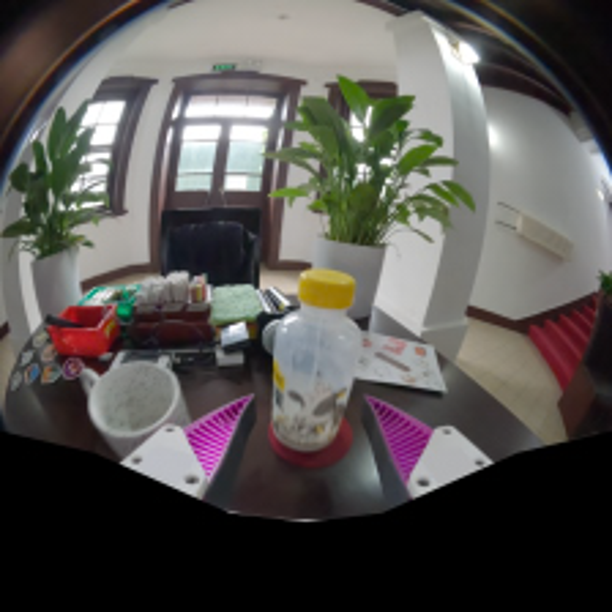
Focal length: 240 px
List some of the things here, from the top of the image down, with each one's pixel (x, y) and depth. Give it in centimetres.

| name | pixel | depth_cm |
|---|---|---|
| potted green plant | [362, 184] | 36.2 |
| black office chair | [222, 244] | 79.2 |
| green sponge cloth | [239, 301] | 41.3 |
| plastic bottle with yellow cap | [318, 348] | 15.5 |
| white printed booklet | [383, 359] | 37.2 |
| white mug | [129, 402] | 17.1 |
| red round coaster | [340, 446] | 21.1 |

